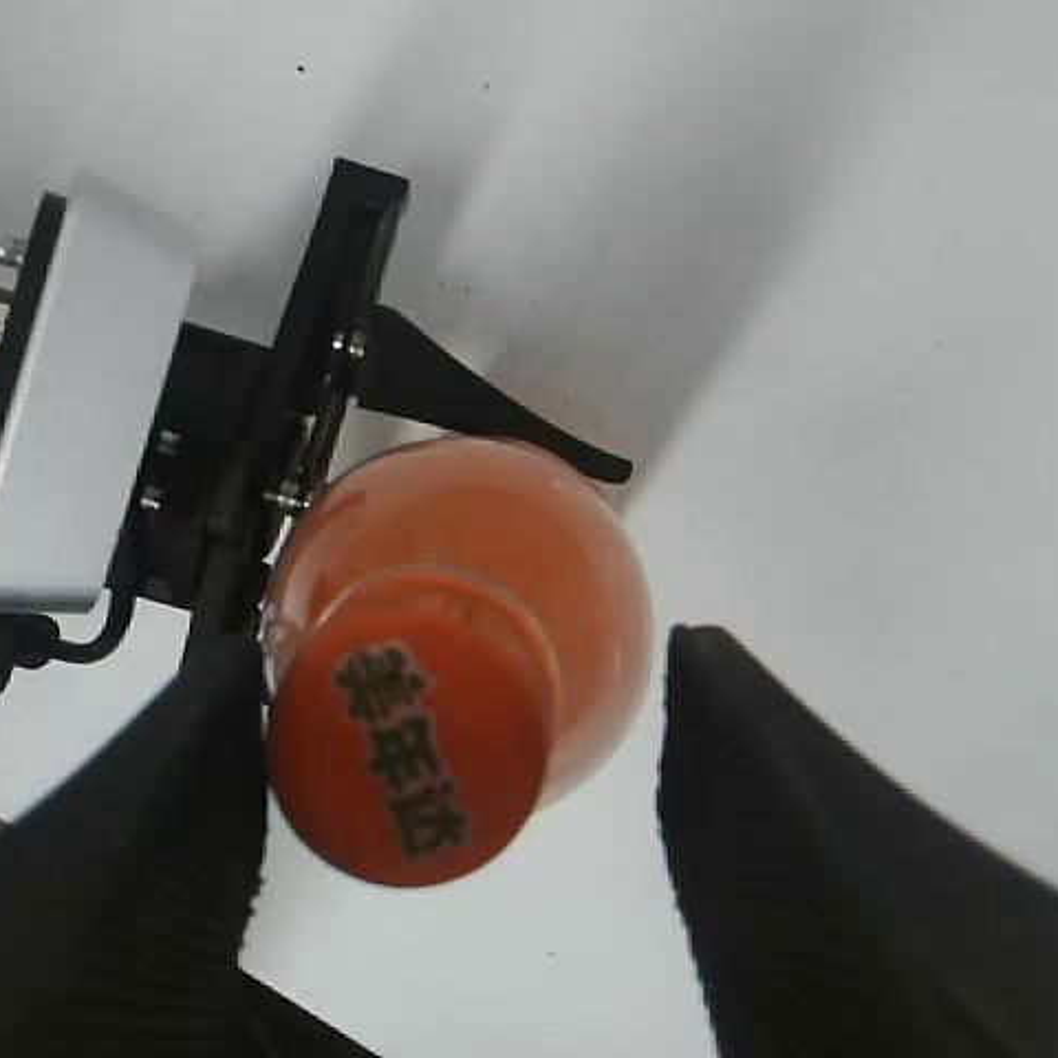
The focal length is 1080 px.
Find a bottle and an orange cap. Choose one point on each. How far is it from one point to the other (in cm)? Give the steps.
Bottle: at (459, 622), depth ≈ 11.0 cm
Orange cap: at (411, 717), depth ≈ 10.9 cm
Offset across the image ≈ 1.1 cm
Depth offset = 11.0 - 10.9 = 0.1 cm
Straight-line distance = √(offset across the image² + depth offset²) = √(1.1² + 0.1²) = 1.1 cm
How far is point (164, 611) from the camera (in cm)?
35.9
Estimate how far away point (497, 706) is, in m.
0.109
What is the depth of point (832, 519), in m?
0.336
